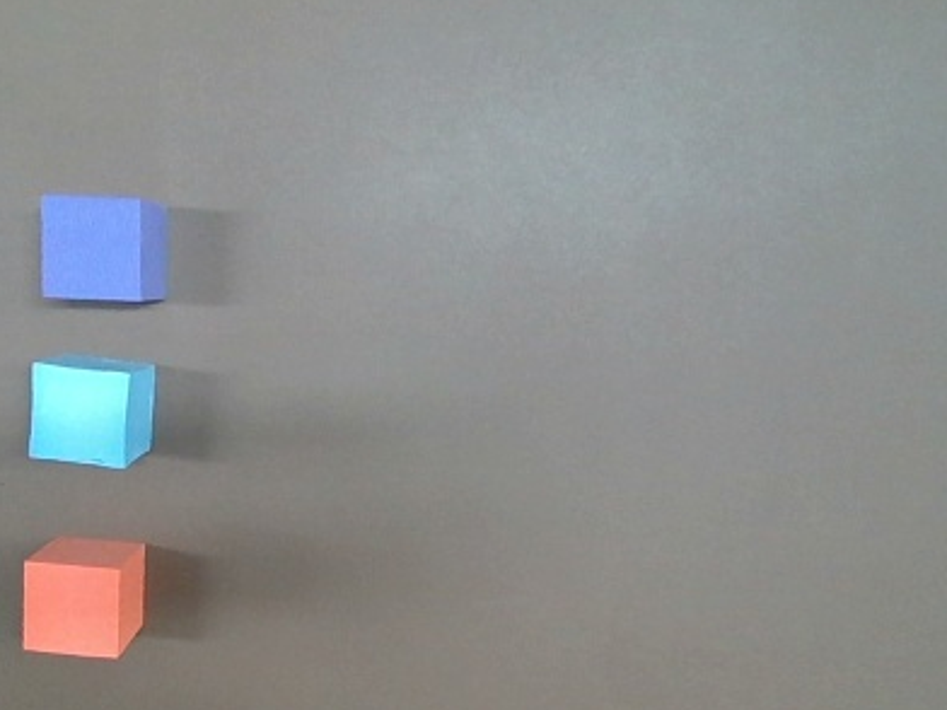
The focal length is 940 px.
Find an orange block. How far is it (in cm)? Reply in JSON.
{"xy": [80, 597], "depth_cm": 58.7}
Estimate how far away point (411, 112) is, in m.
0.584
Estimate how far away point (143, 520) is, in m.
0.640
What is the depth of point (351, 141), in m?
0.589
